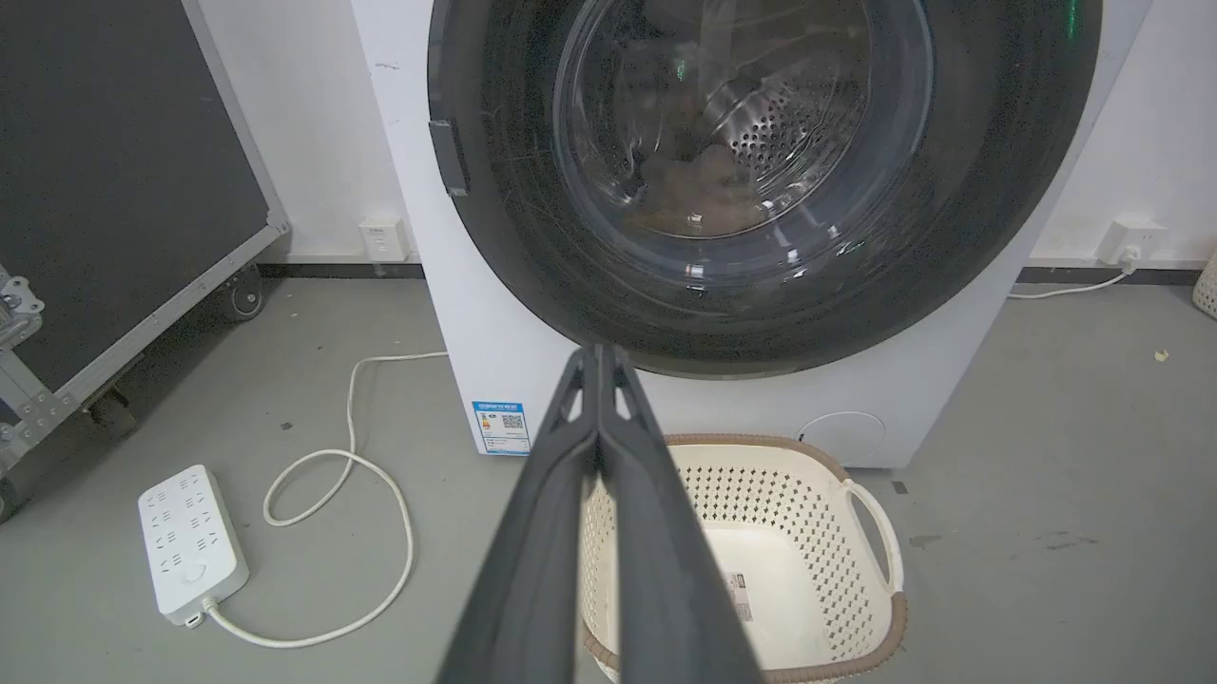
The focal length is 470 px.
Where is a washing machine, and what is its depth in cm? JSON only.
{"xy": [733, 183], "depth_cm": 45.4}
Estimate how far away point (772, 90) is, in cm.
39.7
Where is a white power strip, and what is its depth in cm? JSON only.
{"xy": [196, 561], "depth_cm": 57.9}
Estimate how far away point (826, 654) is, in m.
0.475
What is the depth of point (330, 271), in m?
1.208
